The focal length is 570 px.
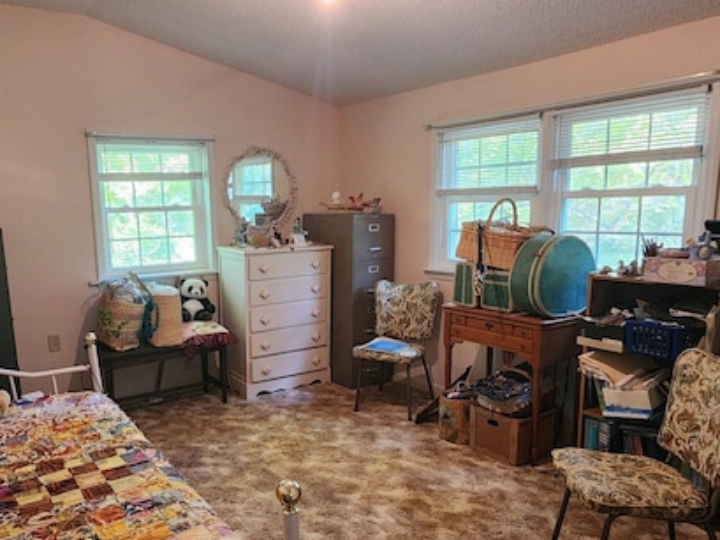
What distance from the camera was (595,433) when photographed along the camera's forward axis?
2.91 m

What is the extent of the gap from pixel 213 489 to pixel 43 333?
1.76m

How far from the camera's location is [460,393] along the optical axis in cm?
345

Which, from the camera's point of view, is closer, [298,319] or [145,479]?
[145,479]

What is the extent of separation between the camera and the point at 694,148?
116 inches

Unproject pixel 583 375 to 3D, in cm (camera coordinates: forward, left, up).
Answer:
(294, -110, -53)

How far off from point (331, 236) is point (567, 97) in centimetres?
179

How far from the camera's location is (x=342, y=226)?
421 cm

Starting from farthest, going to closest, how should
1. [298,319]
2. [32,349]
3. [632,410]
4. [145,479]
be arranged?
[298,319] > [32,349] > [632,410] > [145,479]

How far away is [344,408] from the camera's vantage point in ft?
12.7

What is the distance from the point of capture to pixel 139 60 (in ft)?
12.6

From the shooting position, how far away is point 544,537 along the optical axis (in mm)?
2418

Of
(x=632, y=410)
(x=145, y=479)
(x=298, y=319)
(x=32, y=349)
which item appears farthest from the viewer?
(x=298, y=319)

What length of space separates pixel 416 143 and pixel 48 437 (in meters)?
3.12

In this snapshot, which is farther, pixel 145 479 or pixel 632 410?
pixel 632 410

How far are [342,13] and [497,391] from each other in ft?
7.39

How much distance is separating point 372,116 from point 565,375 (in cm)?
239

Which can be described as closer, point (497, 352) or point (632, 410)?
point (632, 410)

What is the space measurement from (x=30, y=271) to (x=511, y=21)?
318 cm

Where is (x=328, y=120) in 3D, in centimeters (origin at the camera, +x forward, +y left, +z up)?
(481, 28, 123)

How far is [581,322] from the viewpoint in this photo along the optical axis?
3.18 m

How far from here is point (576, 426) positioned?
3041mm

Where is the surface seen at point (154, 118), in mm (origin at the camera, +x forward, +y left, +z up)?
(3934, 1454, 1058)
